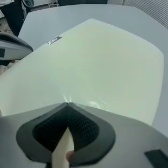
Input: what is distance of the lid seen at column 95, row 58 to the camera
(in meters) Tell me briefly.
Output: The camera is 0.148 m from the lid seen at column 95, row 58.
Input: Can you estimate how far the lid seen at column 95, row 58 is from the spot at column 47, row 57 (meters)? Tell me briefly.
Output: They're about 0.092 m apart.
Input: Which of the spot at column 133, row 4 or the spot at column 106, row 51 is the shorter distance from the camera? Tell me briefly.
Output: The spot at column 106, row 51 is closest.
